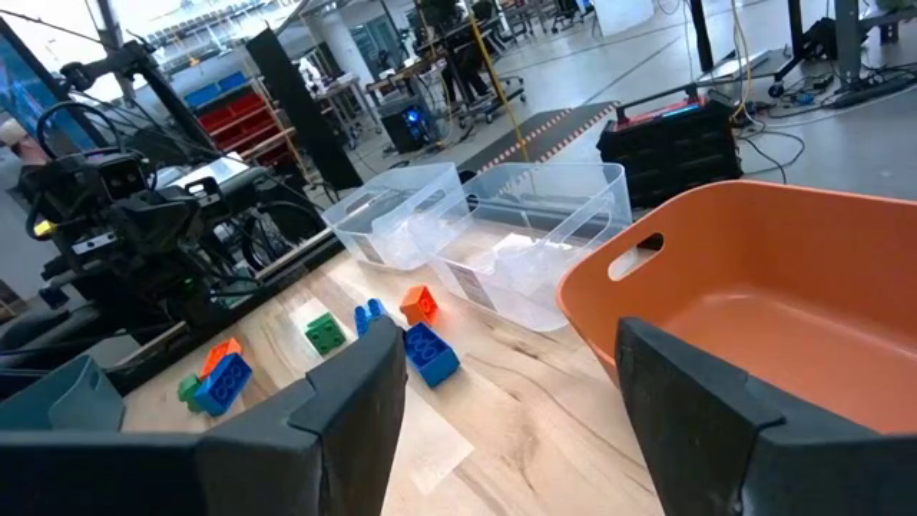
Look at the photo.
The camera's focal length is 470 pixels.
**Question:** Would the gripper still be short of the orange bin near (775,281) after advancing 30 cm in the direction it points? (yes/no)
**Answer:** no

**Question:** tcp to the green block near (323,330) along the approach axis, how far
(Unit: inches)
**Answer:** Roughly 13.4 in.

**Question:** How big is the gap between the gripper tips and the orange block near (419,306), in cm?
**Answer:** The gap is 34.4 cm.

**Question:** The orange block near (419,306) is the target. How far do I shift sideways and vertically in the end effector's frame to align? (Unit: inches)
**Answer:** Shift 2.2 in to the left and 5.6 in down.

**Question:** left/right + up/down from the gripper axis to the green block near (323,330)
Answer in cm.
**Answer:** To center the green block near (323,330) on the tool axis, the gripper moves 16.2 cm to the left and 18.7 cm down.

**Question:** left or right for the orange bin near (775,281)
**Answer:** It's right for the orange bin near (775,281).

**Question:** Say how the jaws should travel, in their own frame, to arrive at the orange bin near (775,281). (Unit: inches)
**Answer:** In the gripper's frame, the offset from the fingertips to the orange bin near (775,281) is 7.4 in to the right, 2.4 in down and 6.9 in forward.

